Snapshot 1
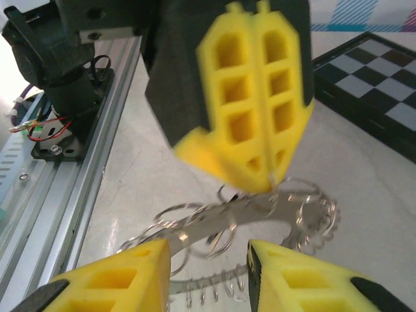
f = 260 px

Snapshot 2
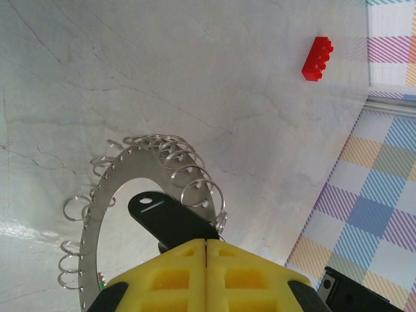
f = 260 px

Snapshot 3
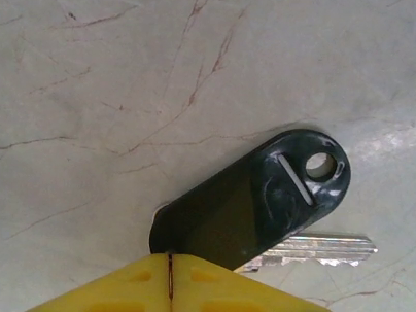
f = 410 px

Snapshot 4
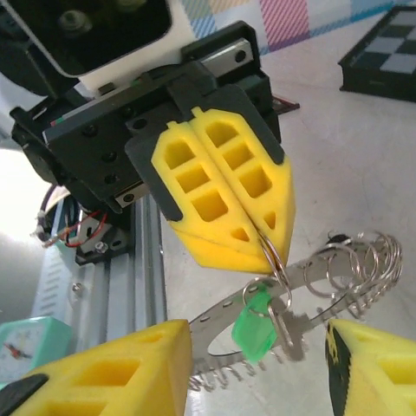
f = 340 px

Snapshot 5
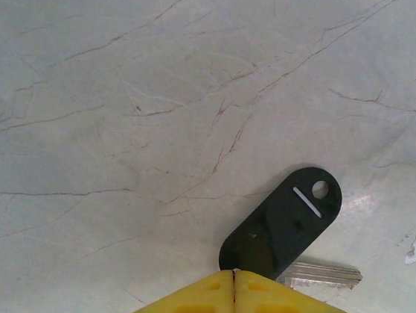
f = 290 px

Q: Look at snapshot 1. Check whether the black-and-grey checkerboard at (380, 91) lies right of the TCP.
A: Yes.
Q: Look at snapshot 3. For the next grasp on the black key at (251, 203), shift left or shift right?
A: Right.
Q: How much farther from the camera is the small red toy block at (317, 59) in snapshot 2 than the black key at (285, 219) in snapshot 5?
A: 31.3cm.
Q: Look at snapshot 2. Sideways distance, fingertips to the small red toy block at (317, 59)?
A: Right by 18.4cm.
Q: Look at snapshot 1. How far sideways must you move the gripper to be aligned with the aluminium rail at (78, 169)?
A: Left by 16.9cm.
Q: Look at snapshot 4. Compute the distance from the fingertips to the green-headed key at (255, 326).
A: 3.7cm.
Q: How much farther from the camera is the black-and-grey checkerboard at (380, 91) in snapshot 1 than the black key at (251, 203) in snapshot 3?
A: 27.4cm.
